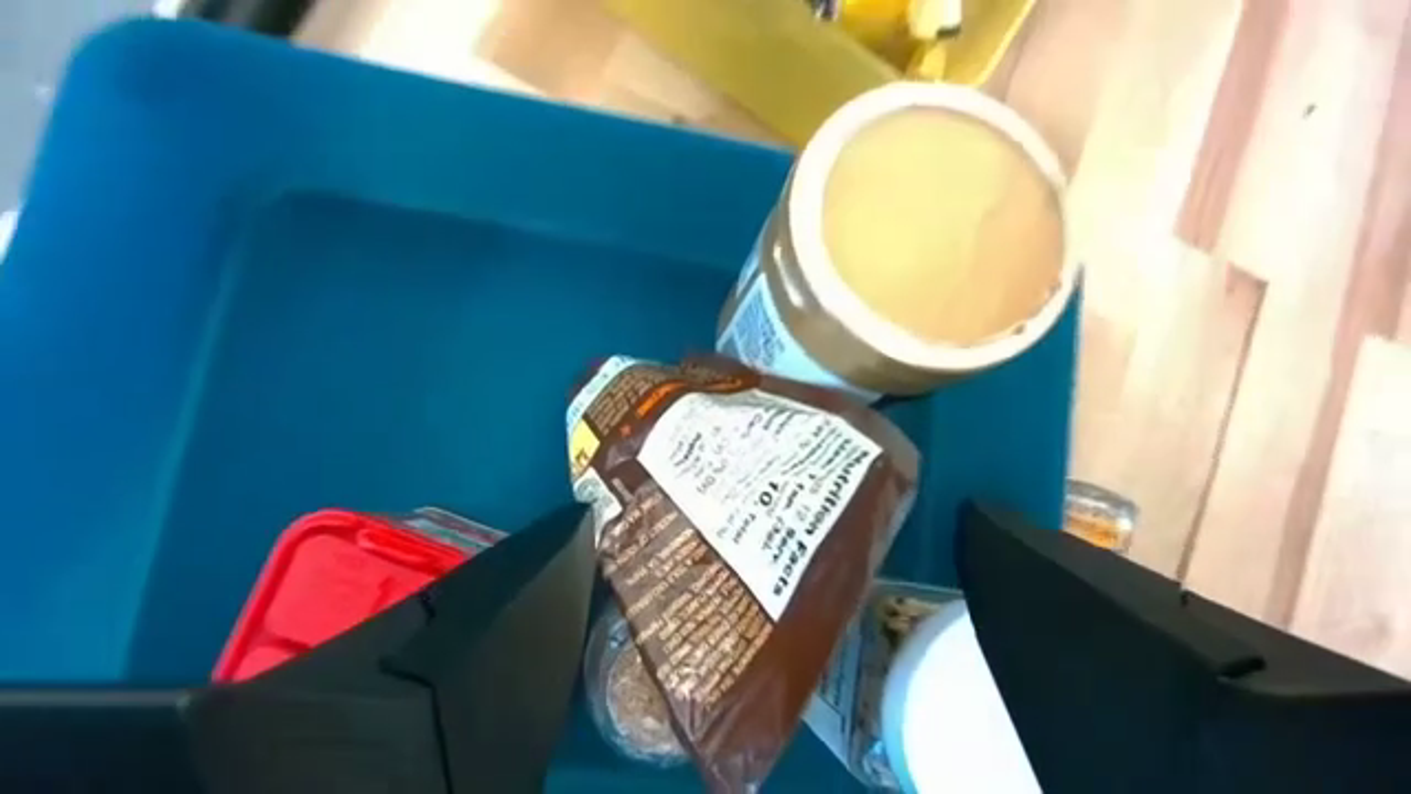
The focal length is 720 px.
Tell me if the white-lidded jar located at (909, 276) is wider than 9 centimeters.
No
